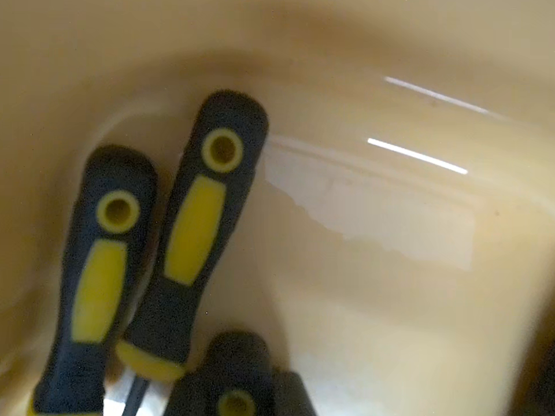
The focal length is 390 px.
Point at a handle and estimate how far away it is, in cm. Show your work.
Pixel: (101, 265)
Edge pixels: (61, 286), (127, 301)
Size in pixels = √((127 − 61)² + (301 − 286)²) = 68 px
True size ≈ 1.5 cm
Depth = focal length × true size / size in pixels = 390 × 1.5 / 68 = 8.6 cm
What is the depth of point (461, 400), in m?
0.100
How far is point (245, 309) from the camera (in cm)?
9.7
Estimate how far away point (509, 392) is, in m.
0.099
